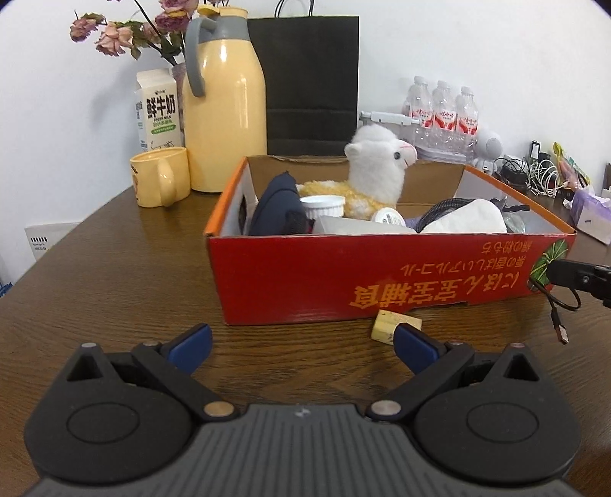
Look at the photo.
I need to know which of the red cardboard box @ (382, 279) and the yellow thermos @ (225, 103) is farther from the camera.
The yellow thermos
Tell which is farther away: point (451, 111) or the yellow mug @ (160, 176).
Point (451, 111)
The red cardboard box @ (382, 279) to the black paper bag @ (313, 84), how far?
Roughly 451 millimetres
How long would a straight line from the yellow mug @ (160, 176) to the yellow thermos @ (225, 103) be?
Roughly 143 millimetres
